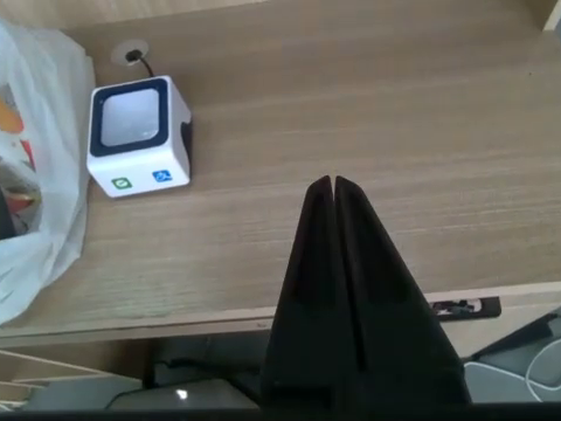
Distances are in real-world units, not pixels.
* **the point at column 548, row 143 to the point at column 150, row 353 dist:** 39.3 inches
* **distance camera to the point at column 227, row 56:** 20.5 inches
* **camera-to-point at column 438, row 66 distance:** 18.7 inches
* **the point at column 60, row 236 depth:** 16.0 inches
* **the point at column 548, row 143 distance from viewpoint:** 16.1 inches
